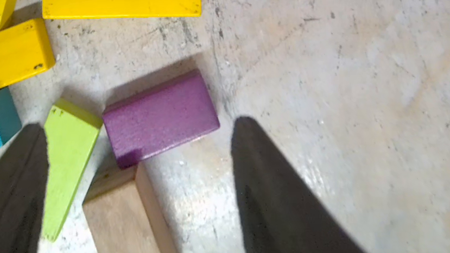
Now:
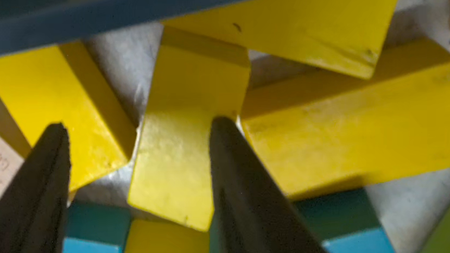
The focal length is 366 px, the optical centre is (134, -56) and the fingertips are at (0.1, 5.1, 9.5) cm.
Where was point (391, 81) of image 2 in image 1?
[6, 29]
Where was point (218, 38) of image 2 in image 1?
out of view
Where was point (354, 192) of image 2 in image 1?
out of view
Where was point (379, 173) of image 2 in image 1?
[1, 81]
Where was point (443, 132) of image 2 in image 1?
[27, 55]
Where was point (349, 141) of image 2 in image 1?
out of view
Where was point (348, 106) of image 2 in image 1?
out of view
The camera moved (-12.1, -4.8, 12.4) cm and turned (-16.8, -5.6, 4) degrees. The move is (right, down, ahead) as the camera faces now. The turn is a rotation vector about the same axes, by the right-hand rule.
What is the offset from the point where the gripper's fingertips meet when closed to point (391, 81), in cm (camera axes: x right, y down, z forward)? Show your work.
In image 1: (6, 29)
Lens distortion: small
Corrected for the turn = (6, 29) rotated by (16.8, 5.6, -4) degrees = (50, -74)
Disparity in x = 50 - 391 = -341 px
Pixels from centre = 50 - 134 = -84 px
Depth = (focal length * move right - pixels from centre * move ahead) / disparity = (366 * (-12.1) - (-84) * 12.4) / (-341) = (-4428.6 - (-1041.6)) / (-341) = -3387 / (-341) = 9.9 cm
Right of the camera ~ 7.0 cm
Down from the camera ~ 3.5 cm
Offset = (right, down, depth) - fingertips = (7.0, 3.5, 9.9) - (0.1, 5.1, 9.5) = (6.9, -1.6, 0.4) cm
Between the fingers? no
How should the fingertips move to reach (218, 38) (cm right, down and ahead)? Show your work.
In image 1: out of view, so can't triangulate
Depth by eye ~ 10.6 cm
Right of the camera = (x - centre x) * depth / focal length = (218 - 134) * 10.6 / 366 = 2.4 cm
Down from the camera = (y - centre y) * depth / focal length = (38 - (-56)) * 10.6 / 366 = 2.7 cm
Offset = (right, down, depth) - fingertips = (2.4, 2.7, 10.6) - (0.1, 5.1, 9.5) = (2.3, -2.4, 1.1) cm
Between the fingers? no
